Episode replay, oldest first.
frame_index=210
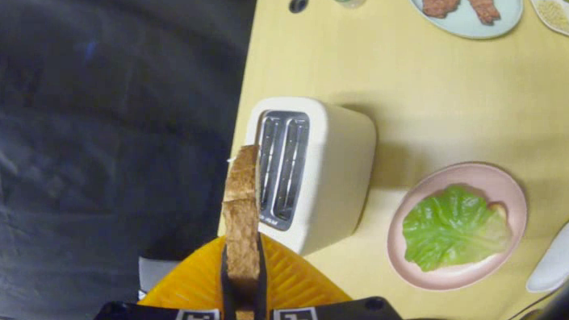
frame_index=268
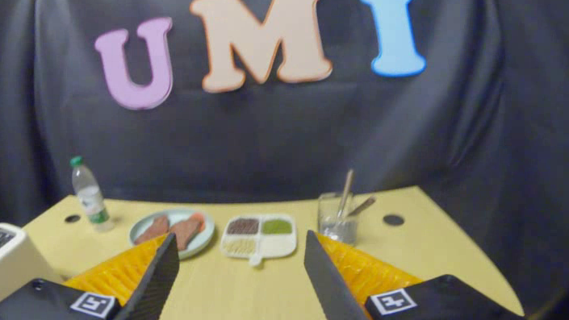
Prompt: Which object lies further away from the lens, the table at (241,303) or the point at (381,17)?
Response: The point at (381,17)

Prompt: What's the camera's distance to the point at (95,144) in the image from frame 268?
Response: 76.2 cm

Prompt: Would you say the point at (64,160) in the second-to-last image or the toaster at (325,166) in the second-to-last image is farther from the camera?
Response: The point at (64,160) in the second-to-last image

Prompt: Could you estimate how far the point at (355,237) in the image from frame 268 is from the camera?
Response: 53.4 cm

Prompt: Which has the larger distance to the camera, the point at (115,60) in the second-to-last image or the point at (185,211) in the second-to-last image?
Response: The point at (185,211) in the second-to-last image

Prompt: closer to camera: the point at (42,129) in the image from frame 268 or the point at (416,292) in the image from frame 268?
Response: The point at (416,292) in the image from frame 268

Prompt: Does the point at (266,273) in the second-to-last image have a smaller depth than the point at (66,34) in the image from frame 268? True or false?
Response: True

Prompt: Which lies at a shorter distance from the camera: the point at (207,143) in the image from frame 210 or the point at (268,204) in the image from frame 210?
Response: The point at (268,204) in the image from frame 210

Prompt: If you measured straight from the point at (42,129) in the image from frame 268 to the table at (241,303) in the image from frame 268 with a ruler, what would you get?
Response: 101.2 cm

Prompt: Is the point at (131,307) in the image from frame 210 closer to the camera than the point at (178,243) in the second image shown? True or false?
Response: True

